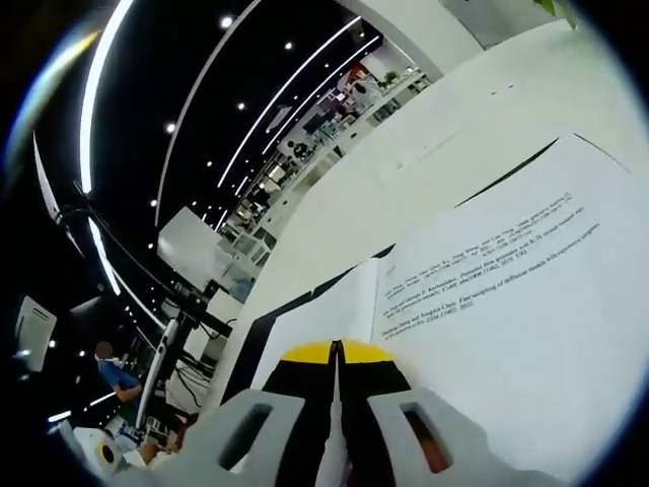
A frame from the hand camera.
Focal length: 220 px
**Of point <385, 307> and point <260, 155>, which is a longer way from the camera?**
Point <260, 155>.

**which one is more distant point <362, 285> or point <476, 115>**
Point <476, 115>.

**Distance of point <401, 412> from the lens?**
5.3 cm.

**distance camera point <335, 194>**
53.1 cm.

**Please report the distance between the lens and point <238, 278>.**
375.5 cm.

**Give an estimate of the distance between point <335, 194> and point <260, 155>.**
554.9 cm.

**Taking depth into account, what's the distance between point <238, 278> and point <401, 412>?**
414.7 cm.

